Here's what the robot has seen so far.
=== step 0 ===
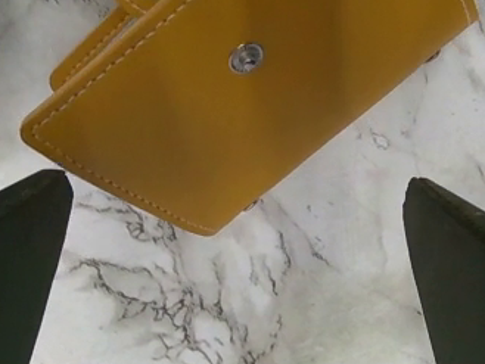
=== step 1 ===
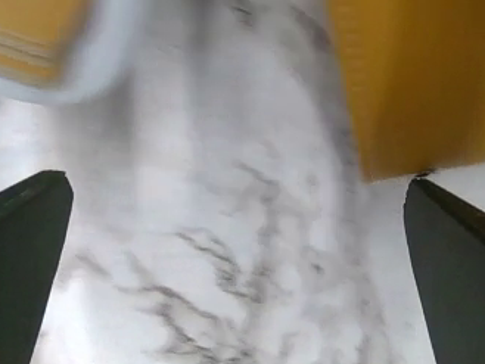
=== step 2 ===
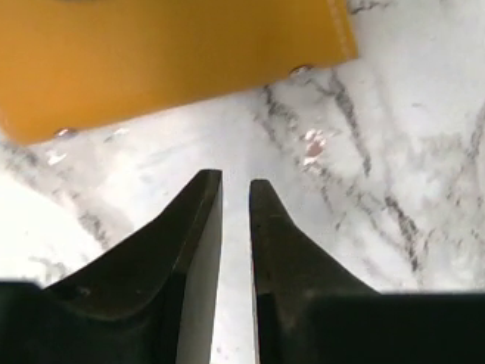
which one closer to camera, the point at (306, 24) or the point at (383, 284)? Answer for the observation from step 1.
point at (306, 24)
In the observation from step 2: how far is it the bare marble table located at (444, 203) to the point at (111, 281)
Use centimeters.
12.6
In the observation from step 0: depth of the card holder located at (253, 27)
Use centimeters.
12.7
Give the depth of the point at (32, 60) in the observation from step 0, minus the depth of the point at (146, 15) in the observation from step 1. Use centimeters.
2.5
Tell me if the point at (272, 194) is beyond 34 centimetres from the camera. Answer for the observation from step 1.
no
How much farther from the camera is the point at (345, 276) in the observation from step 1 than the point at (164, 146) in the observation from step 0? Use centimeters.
3.6
